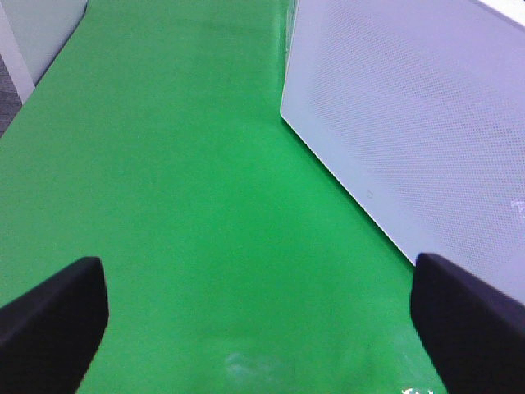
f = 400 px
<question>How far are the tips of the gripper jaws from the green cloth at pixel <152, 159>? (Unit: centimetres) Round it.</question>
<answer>39 centimeters</answer>
